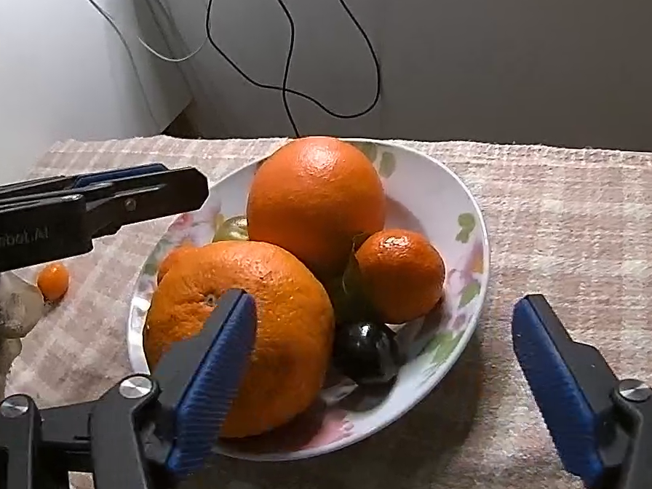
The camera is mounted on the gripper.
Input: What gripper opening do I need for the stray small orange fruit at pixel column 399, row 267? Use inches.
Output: 1.3 inches
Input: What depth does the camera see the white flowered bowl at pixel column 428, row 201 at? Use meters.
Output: 0.218 meters
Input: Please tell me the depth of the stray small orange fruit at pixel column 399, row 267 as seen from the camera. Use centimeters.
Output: 16.2 centimeters
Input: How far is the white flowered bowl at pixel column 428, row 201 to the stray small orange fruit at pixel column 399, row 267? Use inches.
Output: 2.5 inches
